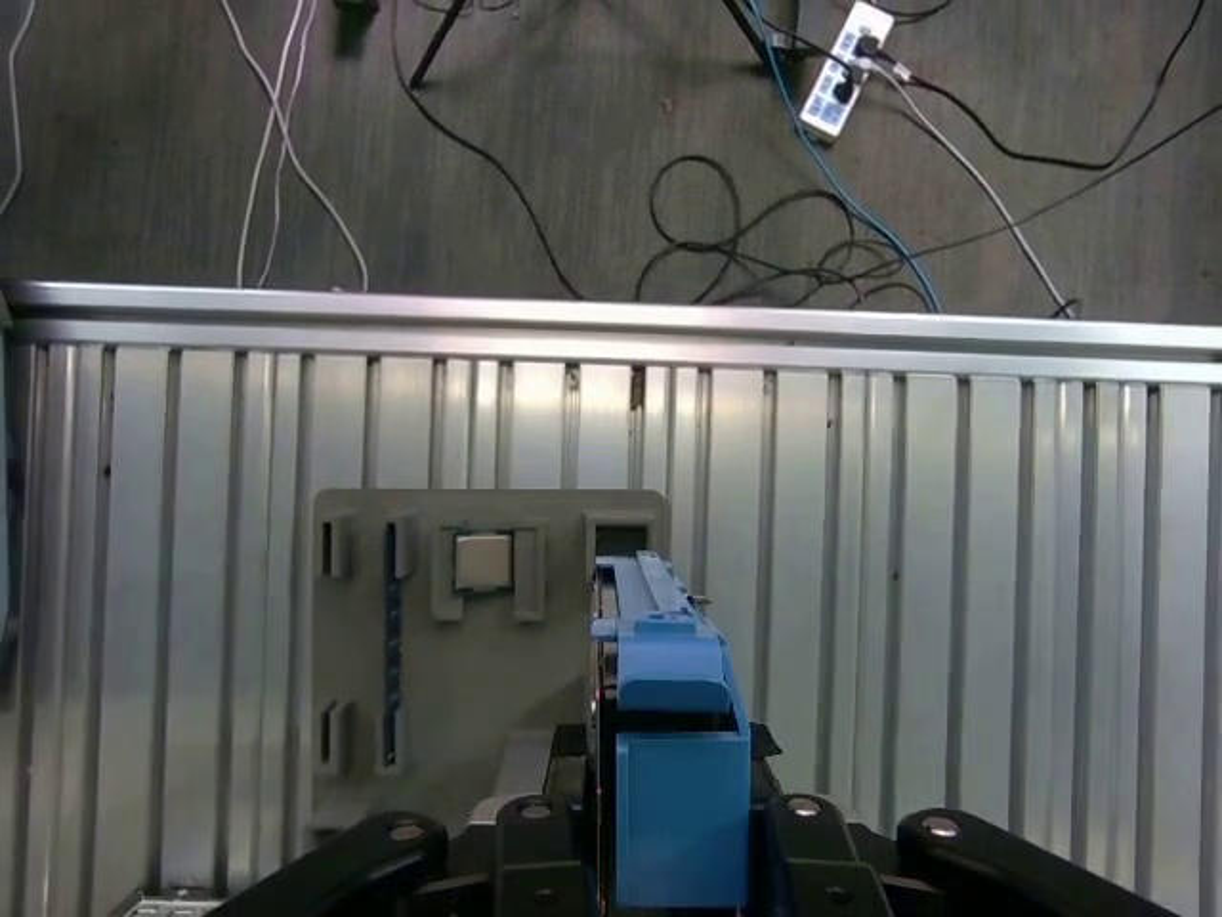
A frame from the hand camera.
Edge to edge, how wide is the small grey chip square @ (x=480, y=560)? Use a full sentence.
=> The span of the small grey chip square @ (x=480, y=560) from edge to edge is 32 millimetres.
Depth estimate for the small grey chip square @ (x=480, y=560), please. Use a full sentence.
=> The camera is separated from the small grey chip square @ (x=480, y=560) by 437 millimetres.
Is the grey holder plate @ (x=487, y=661) nearer the camera than the disk @ (x=650, y=621), or is it the reverse? Use a full sentence.
=> For the grey holder plate @ (x=487, y=661) versus the disk @ (x=650, y=621), closer to the camera is the disk.
